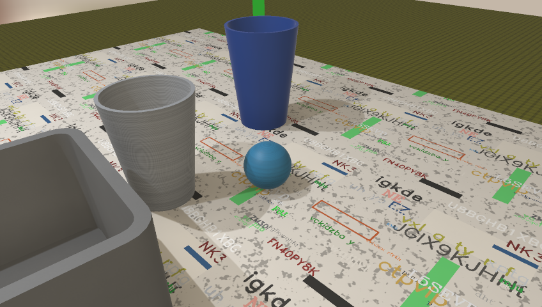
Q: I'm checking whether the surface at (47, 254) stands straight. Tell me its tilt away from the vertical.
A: ~90°
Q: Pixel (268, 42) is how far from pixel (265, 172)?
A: ~13.9 centimetres
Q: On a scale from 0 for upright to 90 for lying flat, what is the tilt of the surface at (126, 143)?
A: ~7°
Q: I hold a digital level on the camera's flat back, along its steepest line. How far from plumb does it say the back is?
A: ~32°
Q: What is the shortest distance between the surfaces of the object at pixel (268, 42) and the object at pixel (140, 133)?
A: ~9.2 centimetres
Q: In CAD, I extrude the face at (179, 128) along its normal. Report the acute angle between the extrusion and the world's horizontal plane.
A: ~7°
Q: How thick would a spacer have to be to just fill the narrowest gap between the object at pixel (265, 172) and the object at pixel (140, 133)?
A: ~4.2 centimetres
